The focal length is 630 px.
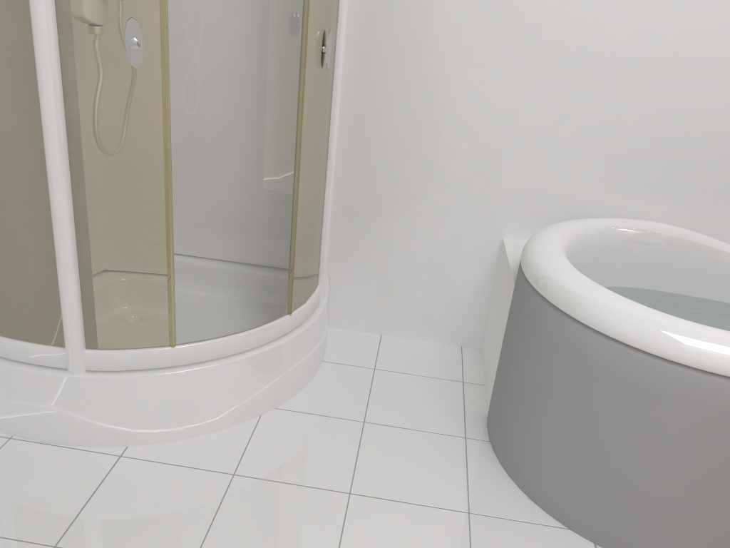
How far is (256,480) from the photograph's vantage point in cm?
178

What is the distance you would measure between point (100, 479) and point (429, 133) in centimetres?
154

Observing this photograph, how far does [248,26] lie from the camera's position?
86.7 inches

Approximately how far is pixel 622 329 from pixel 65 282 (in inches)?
54.9

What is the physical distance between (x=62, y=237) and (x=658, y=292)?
6.25 feet

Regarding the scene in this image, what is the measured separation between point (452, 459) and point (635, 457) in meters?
0.57

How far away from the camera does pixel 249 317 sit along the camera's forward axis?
2.42m

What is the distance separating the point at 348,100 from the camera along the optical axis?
227 cm

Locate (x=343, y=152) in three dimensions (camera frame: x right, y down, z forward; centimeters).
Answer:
(-8, -45, 235)

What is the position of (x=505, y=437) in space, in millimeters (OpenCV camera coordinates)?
(424, 493, 1906)

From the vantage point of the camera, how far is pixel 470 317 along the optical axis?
2547mm

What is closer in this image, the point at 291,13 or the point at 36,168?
the point at 36,168

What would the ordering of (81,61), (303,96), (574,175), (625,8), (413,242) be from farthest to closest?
(413,242) > (574,175) > (625,8) > (303,96) > (81,61)

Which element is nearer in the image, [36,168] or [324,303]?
[36,168]

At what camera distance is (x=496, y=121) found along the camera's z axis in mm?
2241

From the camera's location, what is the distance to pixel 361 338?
8.46 feet

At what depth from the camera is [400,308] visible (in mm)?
2566

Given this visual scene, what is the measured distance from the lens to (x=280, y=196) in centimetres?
243

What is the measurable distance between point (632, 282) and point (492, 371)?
59cm

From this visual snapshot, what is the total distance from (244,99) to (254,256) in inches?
24.1

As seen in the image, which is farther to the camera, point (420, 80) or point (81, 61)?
point (420, 80)

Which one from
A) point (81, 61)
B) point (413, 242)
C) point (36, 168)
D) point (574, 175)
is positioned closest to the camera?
point (81, 61)

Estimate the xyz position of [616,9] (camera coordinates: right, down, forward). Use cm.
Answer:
(82, -86, 206)
